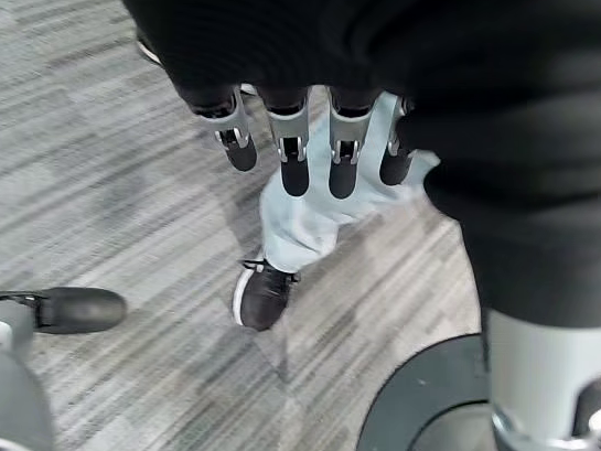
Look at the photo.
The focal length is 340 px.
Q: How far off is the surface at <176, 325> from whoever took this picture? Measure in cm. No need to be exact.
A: 55
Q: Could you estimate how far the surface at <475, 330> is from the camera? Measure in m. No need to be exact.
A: 0.87
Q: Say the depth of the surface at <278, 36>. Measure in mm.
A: 68
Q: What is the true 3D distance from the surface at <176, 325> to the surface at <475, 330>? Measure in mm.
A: 739
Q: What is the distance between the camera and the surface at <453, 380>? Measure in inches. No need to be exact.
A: 13
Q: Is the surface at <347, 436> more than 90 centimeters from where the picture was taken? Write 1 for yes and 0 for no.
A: 0
